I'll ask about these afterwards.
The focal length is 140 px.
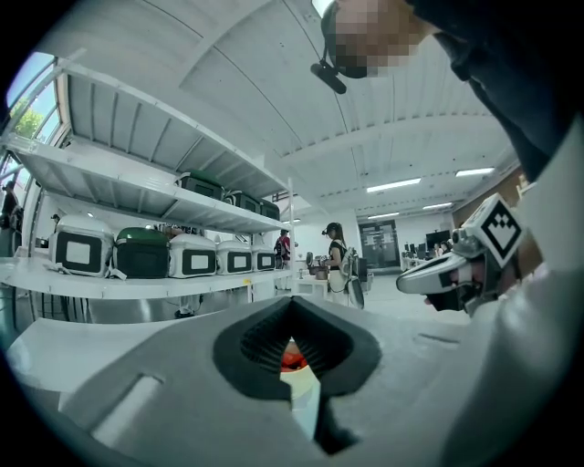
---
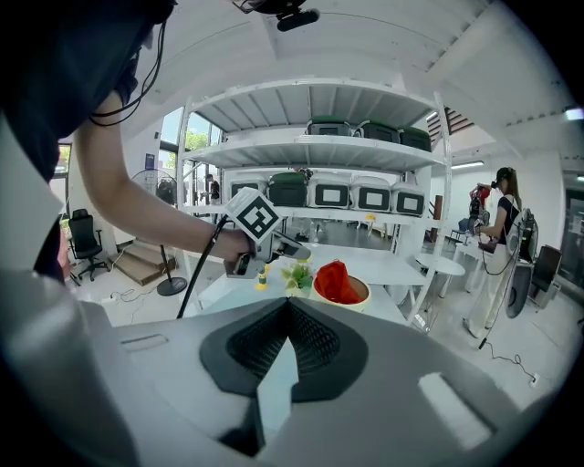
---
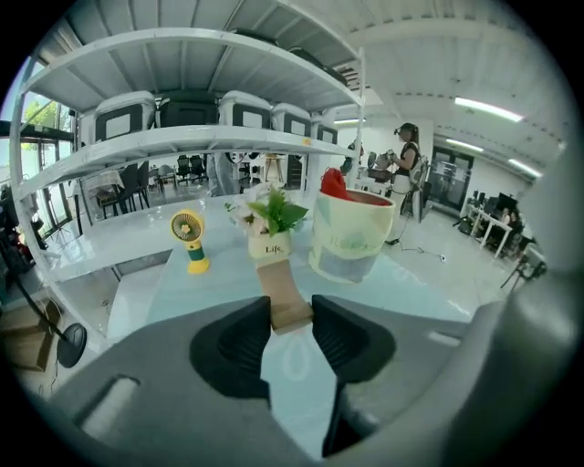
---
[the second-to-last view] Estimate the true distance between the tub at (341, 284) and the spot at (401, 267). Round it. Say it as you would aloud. Ninety-three centimetres.
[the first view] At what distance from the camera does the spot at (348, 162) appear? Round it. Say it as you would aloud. Two hundred forty-three centimetres.
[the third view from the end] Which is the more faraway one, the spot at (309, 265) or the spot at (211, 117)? The spot at (309, 265).
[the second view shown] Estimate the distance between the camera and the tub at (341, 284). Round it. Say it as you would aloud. Forty-three centimetres.
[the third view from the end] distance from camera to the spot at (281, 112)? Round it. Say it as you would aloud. One hundred forty-five centimetres.
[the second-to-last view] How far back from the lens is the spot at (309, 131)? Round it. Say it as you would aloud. Eighty centimetres.
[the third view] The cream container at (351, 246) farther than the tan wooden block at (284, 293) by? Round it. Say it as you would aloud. Fifteen centimetres.
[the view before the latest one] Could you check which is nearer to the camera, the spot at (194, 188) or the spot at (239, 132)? The spot at (239, 132).
